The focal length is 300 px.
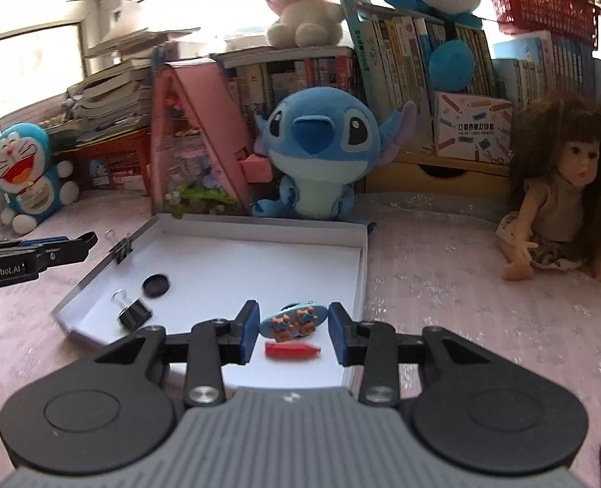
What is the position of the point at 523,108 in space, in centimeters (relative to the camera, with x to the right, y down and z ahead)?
(33.2, -19.6, 32.1)

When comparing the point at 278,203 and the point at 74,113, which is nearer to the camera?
the point at 278,203

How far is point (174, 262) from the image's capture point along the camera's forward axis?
1.176ft

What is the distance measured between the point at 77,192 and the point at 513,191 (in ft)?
2.772

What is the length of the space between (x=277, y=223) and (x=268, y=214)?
19mm

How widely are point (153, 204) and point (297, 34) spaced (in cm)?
36.0

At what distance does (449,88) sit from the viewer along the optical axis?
35.6 centimetres

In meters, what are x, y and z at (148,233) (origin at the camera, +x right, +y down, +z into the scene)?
(-0.216, -0.014, 0.392)

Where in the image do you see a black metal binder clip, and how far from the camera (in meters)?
(134, 314), 0.266 meters

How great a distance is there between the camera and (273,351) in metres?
0.238

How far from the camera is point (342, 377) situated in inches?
8.65

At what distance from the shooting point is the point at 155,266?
1.153ft

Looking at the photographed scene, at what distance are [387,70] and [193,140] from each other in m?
0.317

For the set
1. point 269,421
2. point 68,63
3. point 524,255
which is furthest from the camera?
point 68,63

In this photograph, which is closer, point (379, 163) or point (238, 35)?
point (379, 163)

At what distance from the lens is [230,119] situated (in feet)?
1.339

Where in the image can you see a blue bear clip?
[295, 322]

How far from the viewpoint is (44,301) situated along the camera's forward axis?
0.293m

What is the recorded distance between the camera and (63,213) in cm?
52.0
